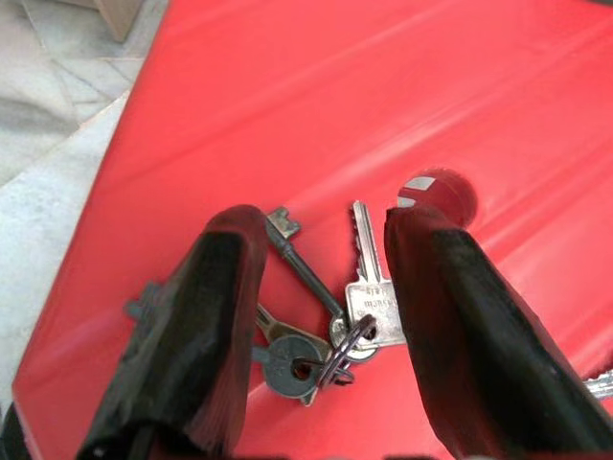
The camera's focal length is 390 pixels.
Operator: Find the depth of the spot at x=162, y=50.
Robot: It's 6.4 inches away.
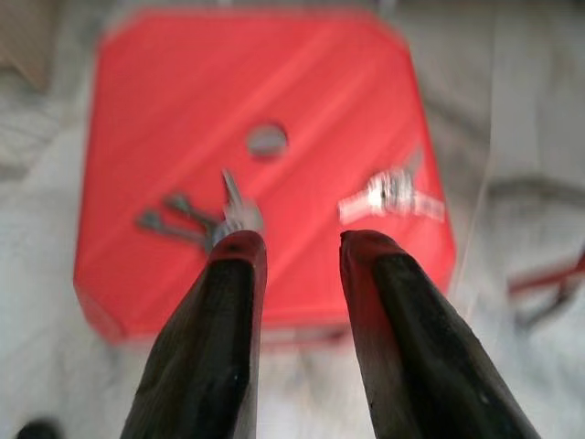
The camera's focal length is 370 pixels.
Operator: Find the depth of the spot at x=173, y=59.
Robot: It's 11.6 inches away.
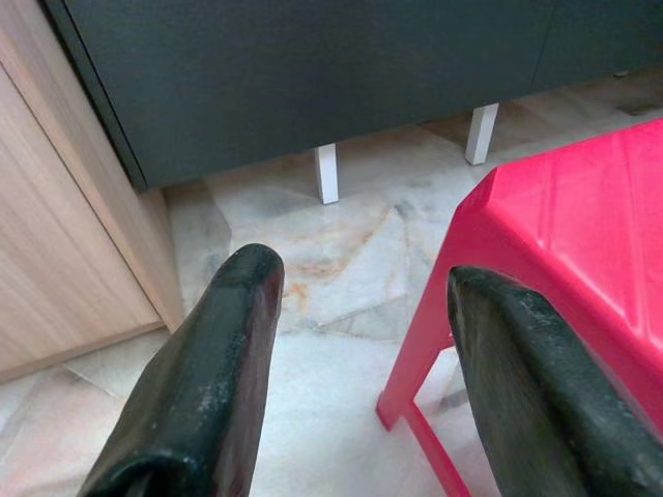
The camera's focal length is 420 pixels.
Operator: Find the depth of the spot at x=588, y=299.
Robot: It's 9.0 inches away.
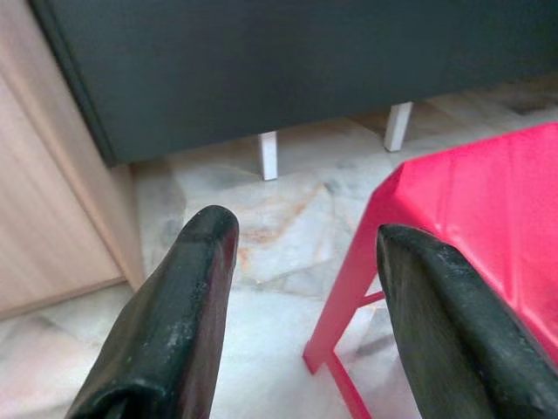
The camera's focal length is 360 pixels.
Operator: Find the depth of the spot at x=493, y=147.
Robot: It's 13.0 inches away.
